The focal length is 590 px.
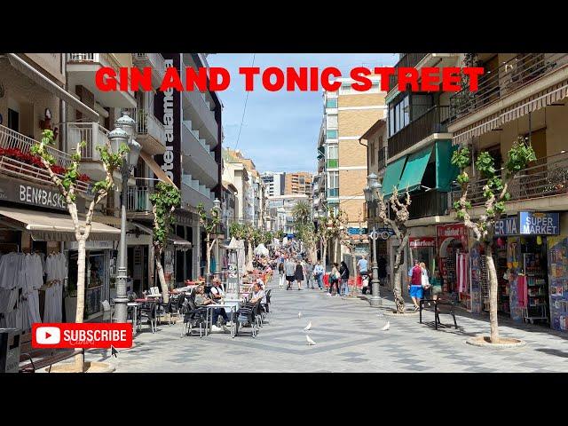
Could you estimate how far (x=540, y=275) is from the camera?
1692cm

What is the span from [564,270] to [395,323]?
16.3 feet

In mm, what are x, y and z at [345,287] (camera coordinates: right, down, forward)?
(3042, 3655, 29062)

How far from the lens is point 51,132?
36.3ft

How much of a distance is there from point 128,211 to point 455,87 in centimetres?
1439

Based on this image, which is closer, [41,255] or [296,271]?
[41,255]

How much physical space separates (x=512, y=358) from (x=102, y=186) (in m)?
8.75

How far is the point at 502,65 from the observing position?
16.9 meters

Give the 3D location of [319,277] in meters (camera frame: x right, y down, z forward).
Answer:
(2.02, 3.71, 33.94)

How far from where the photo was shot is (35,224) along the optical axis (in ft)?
39.3

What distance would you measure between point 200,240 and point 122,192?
32570mm

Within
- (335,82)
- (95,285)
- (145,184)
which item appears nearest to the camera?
(335,82)

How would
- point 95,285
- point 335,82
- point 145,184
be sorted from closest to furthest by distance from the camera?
point 335,82
point 95,285
point 145,184

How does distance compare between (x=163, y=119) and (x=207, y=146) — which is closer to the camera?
(x=163, y=119)

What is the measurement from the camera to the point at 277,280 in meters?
44.0

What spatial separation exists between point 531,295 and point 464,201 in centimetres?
414

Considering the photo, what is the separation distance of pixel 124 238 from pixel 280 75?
651 centimetres

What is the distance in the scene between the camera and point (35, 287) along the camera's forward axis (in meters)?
14.2

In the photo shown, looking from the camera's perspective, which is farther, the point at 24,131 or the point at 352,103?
the point at 352,103

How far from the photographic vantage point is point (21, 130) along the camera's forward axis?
16.1 meters

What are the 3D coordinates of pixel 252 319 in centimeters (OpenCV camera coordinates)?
(-82, 276, 1533)

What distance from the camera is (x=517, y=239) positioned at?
17234mm

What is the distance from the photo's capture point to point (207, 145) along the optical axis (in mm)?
50000
